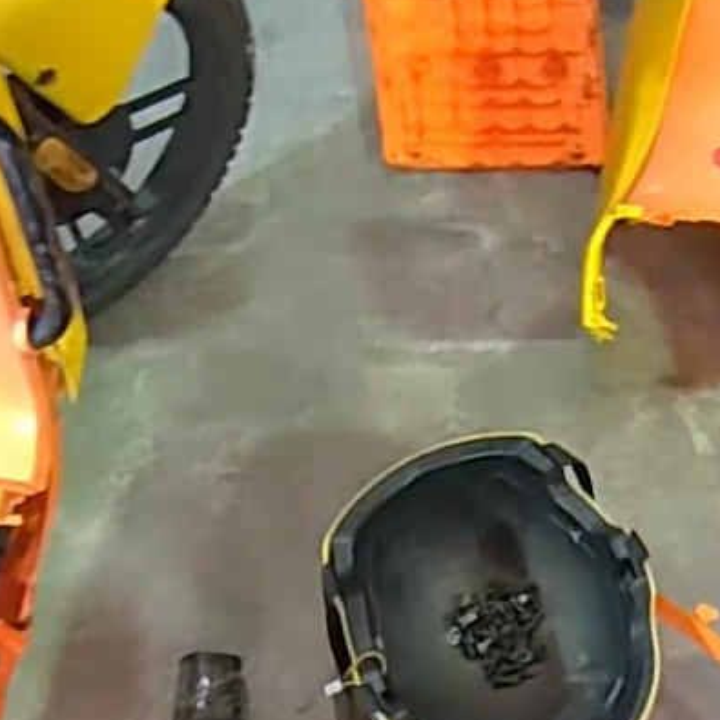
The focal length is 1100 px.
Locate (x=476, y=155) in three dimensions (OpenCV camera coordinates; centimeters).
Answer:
(12.5, -21.5, 118.4)

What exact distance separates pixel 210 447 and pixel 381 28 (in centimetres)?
55.1

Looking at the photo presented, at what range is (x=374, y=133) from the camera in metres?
1.203

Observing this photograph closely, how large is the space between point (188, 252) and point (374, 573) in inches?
17.50

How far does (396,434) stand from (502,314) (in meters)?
0.169

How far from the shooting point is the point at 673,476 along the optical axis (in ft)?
3.168

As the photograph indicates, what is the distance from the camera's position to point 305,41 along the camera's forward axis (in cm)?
129.0

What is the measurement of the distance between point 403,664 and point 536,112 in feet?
2.184

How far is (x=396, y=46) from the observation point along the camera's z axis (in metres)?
1.244

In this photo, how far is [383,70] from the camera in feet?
4.011

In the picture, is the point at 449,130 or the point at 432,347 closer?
the point at 432,347

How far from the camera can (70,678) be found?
2.835 feet

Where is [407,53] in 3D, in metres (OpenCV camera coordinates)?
(0.054, -0.335, 1.247)

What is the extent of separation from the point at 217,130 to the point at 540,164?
35.6 centimetres

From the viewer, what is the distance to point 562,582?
0.778 meters

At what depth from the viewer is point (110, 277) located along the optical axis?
1068 mm

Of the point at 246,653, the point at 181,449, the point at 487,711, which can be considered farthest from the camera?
the point at 181,449

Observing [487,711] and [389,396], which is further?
[389,396]

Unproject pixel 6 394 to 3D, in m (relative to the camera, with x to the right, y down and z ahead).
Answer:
(-0.204, 0.021, 0.658)

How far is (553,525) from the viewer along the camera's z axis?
0.787 meters

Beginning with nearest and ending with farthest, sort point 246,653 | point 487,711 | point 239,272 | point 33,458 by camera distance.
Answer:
point 33,458
point 487,711
point 246,653
point 239,272

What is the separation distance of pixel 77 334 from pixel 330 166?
0.542 meters

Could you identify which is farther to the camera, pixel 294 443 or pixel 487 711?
pixel 294 443
